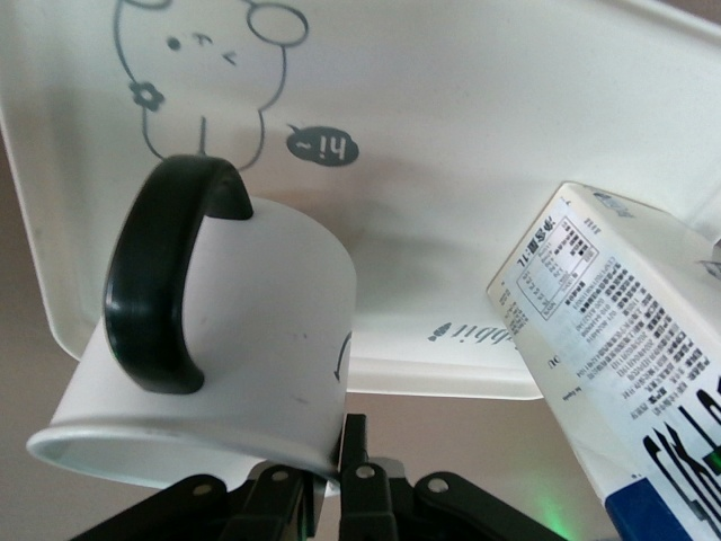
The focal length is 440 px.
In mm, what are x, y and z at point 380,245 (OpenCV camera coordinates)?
(7, -14, 204)

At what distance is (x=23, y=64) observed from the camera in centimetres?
13.7

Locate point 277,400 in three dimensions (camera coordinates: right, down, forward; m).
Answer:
(-0.023, 0.033, 0.116)

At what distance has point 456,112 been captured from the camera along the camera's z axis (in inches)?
6.56

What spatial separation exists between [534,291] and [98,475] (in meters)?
0.189

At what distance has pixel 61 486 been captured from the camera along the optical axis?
0.309 m

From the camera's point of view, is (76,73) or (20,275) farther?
(20,275)

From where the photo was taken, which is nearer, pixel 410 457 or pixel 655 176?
pixel 655 176

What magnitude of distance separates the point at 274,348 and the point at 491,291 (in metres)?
0.143

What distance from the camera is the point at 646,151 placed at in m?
0.188

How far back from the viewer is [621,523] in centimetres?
15.0

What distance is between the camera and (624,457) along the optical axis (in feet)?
0.507

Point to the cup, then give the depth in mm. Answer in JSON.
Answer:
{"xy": [224, 349], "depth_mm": 115}

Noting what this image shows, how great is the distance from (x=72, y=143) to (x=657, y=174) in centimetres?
24.2

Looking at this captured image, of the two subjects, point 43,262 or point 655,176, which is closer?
point 43,262

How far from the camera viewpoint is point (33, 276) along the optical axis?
19.2 cm

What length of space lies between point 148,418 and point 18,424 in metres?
0.224

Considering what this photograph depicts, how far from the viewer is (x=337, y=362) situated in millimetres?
143
